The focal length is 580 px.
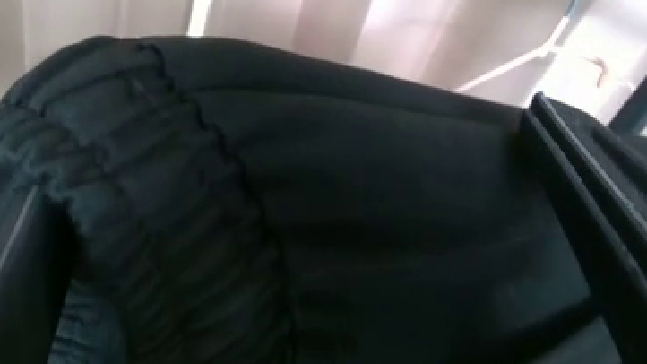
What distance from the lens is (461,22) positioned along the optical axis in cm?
66.9

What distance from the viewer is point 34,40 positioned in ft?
2.518

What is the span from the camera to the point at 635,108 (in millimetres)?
397

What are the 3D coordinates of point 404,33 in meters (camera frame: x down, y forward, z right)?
(-0.179, 0.693, 0.096)

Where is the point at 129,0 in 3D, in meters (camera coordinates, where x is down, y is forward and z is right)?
(-0.232, 0.710, -0.248)

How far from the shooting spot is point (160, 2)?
707 millimetres

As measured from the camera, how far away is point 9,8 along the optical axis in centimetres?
73.4

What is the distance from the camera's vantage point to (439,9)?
663 mm

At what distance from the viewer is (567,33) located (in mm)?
639

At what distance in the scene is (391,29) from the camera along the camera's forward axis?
0.692 meters

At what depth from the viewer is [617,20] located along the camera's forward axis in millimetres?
616
